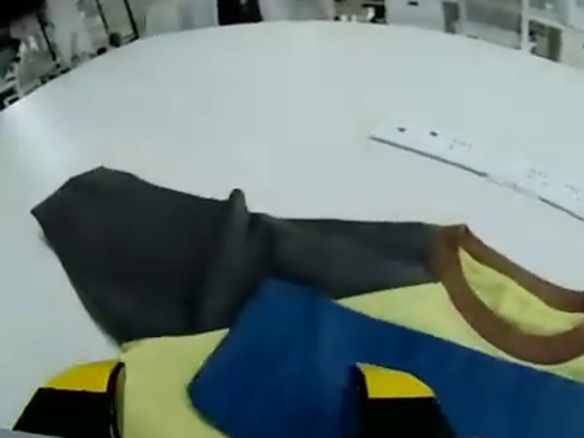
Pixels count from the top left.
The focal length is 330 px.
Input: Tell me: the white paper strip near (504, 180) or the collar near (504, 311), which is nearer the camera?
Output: The collar.
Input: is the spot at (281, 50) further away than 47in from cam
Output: Nope.
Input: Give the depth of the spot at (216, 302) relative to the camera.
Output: ~0.185m.
